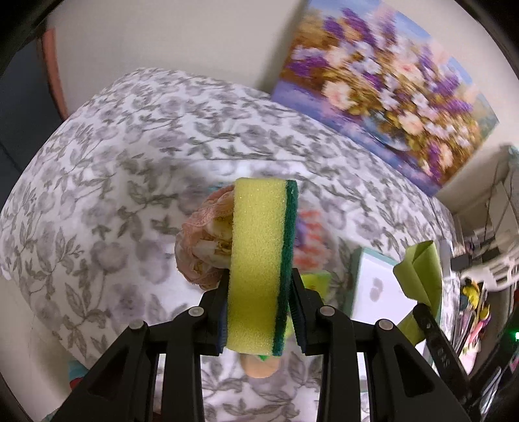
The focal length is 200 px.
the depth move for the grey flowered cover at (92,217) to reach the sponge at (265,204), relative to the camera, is closer
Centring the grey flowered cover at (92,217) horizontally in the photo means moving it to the right.
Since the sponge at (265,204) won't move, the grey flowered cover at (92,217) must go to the right in the image to meet it.
